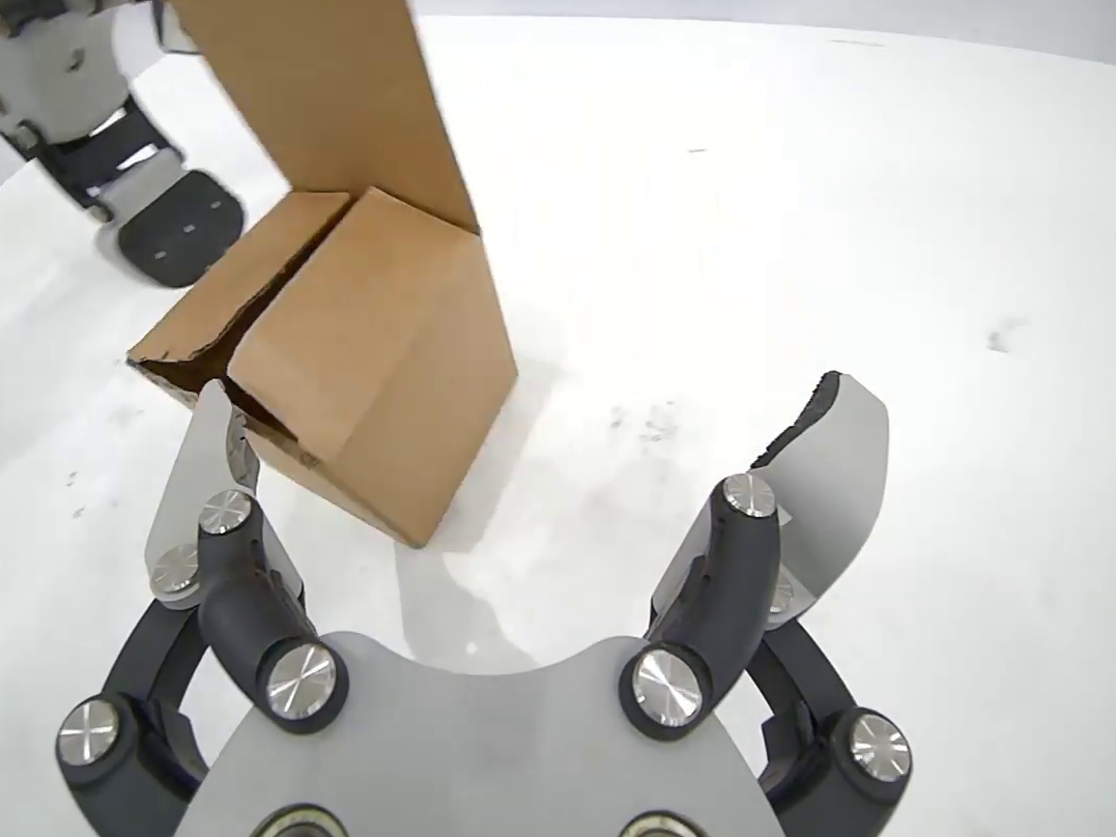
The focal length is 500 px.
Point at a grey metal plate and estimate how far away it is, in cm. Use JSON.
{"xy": [480, 790], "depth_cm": 5.0}
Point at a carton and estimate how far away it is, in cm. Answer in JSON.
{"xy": [351, 323], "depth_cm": 12.9}
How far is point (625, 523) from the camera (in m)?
0.169
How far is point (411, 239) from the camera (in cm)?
14.1
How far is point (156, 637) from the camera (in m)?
0.079
